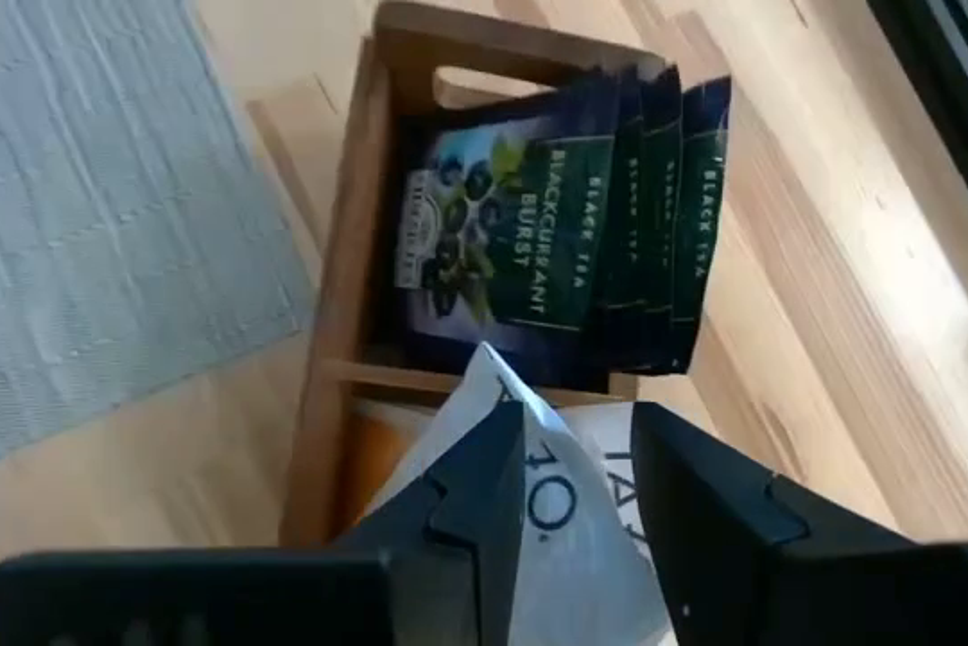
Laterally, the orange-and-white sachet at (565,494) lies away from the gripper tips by 0.4 cm left.
